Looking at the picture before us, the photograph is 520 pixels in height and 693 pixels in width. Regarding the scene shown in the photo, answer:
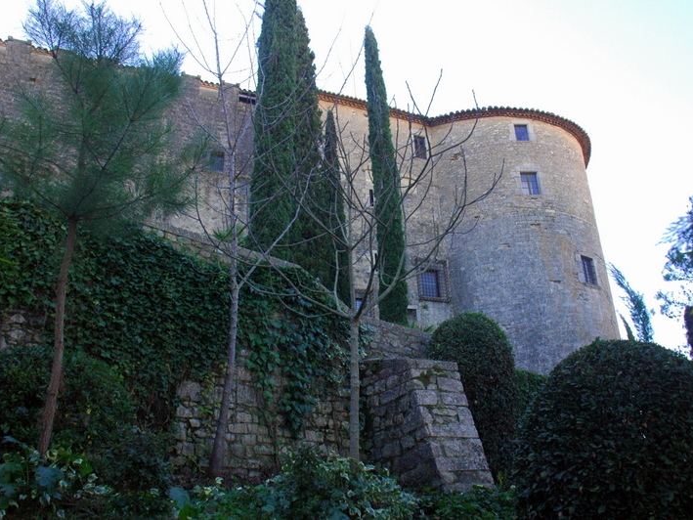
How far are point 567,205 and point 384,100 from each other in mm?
7382

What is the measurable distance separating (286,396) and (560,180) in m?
16.6

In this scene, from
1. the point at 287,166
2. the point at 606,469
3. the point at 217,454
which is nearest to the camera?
the point at 606,469

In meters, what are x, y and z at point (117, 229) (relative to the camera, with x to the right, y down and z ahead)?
(-2.09, -0.28, 5.74)

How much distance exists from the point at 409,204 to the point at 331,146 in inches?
538

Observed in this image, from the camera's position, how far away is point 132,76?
5378 mm

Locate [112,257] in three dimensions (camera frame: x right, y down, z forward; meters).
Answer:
(-2.50, -0.03, 6.70)

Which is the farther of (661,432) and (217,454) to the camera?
(217,454)

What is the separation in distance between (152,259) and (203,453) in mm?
2204

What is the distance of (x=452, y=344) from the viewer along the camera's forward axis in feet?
33.0

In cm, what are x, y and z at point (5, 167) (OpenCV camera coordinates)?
(-271, -73, 500)

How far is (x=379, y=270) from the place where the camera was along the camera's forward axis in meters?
6.46

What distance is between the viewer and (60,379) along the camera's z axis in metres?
5.05

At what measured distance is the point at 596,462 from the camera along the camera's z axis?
4.10 m

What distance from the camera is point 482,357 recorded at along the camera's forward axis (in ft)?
31.9

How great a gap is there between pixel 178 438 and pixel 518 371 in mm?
6838

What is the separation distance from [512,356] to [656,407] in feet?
20.2

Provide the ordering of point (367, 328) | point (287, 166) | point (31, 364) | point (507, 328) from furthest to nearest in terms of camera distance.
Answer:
point (507, 328), point (287, 166), point (367, 328), point (31, 364)

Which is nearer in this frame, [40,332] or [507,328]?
[40,332]

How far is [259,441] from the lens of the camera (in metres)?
7.19

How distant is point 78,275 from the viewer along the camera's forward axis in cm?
637

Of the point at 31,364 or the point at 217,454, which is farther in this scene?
the point at 217,454

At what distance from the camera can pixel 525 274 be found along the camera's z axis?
1968cm
